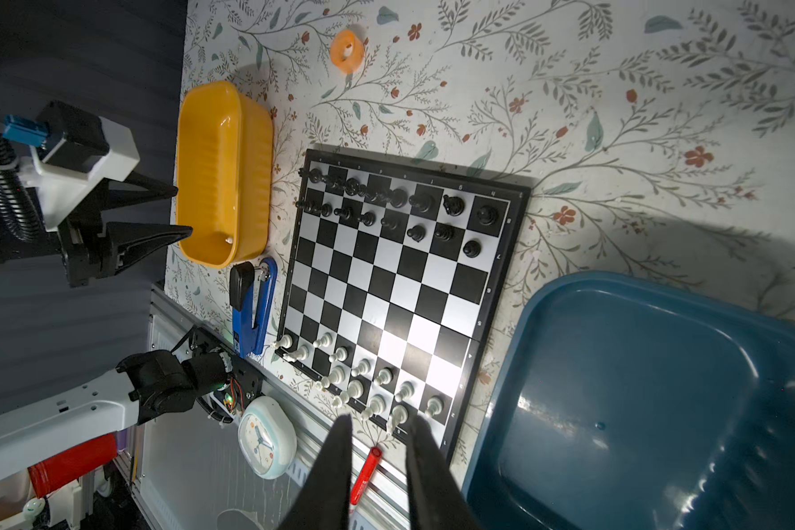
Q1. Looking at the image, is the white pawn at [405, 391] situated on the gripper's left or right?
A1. right

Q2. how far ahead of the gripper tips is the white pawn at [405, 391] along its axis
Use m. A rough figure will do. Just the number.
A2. 0.17

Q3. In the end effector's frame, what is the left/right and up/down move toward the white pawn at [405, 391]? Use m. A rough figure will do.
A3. 0.03 to the right / 0.18 down

